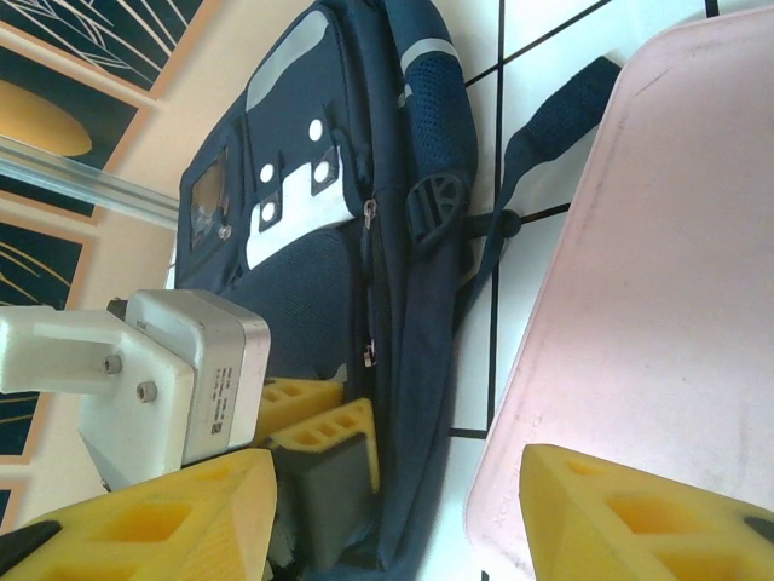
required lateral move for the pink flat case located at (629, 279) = right
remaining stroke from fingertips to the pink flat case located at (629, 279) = 71 millimetres
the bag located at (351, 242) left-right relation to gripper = left
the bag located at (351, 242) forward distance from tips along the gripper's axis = 180 millimetres
